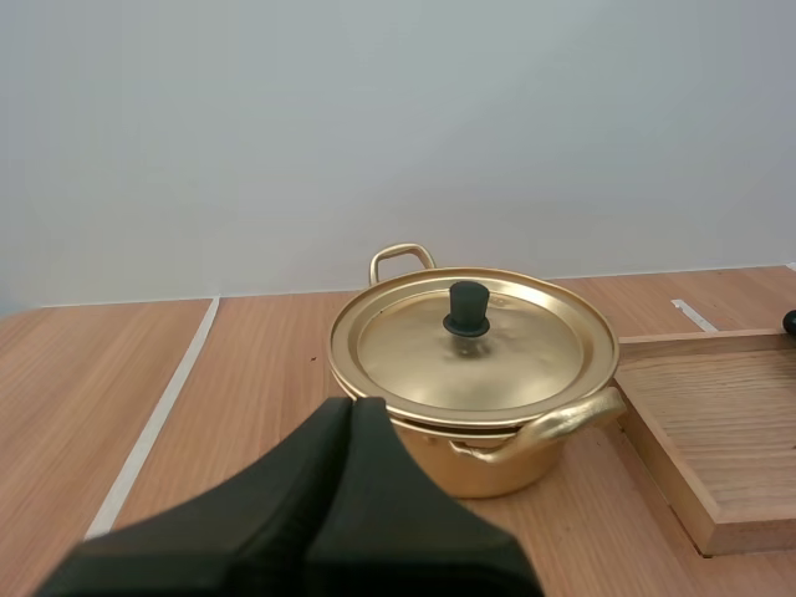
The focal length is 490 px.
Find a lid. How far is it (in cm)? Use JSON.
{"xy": [463, 347], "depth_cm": 27.6}
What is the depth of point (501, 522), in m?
0.26
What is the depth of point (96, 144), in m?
0.42
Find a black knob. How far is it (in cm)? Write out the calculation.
Pixel: (468, 322)
Edges: (466, 281), (466, 336)
Size in pixels = 336 - 281 = 55 px
True size: about 3.2 cm
Depth = focal length * true size / size in pixels = 490 * 3.2 / 55 = 28.5 cm
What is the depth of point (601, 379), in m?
0.25
